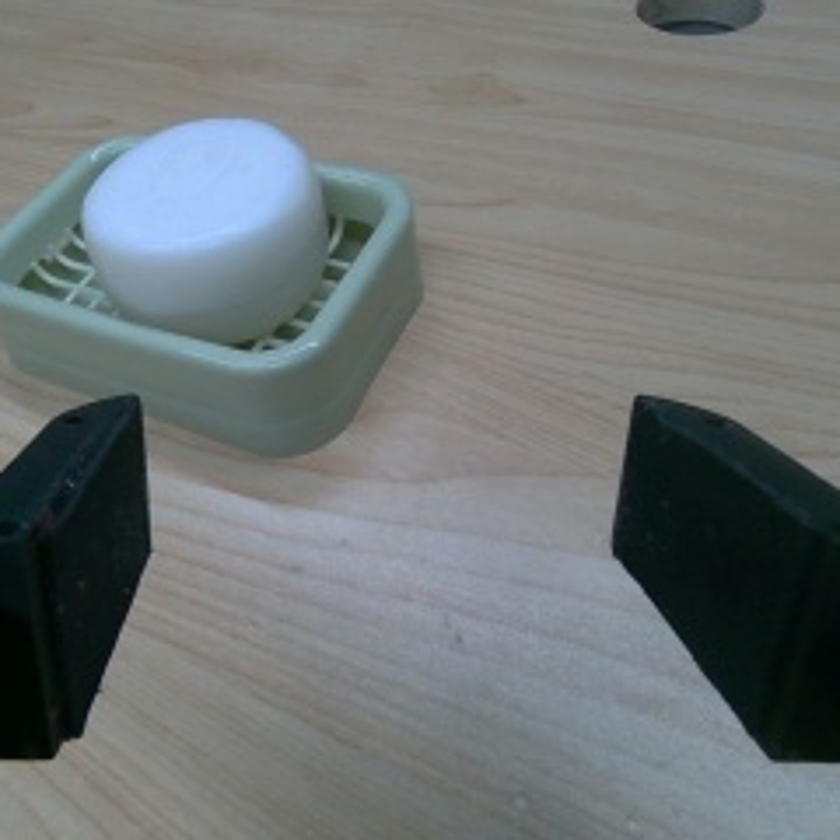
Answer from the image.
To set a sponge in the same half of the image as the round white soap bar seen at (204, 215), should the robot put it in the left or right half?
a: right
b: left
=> b
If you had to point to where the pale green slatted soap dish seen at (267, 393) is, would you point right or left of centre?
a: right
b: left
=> b
